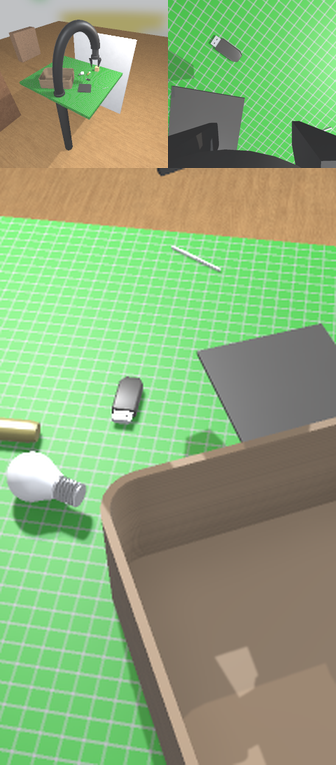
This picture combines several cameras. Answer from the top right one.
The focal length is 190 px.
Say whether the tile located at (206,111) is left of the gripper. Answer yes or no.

yes

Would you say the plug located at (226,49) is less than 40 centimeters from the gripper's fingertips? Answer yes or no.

yes

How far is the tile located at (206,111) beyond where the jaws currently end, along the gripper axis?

Something like 16.0 centimeters.

